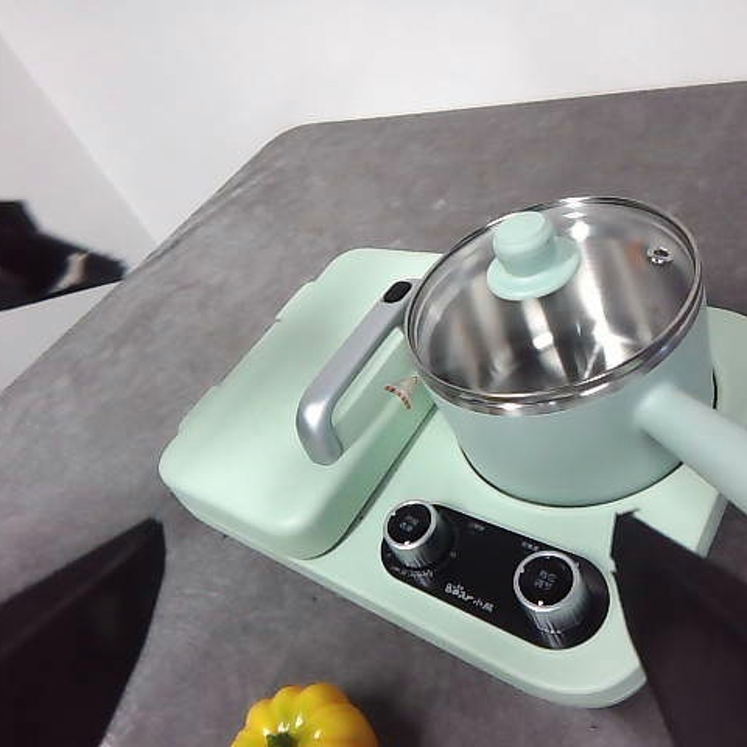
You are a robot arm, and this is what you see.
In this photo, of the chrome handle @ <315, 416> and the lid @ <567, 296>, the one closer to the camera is the lid.
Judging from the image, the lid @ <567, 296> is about 155 mm long.
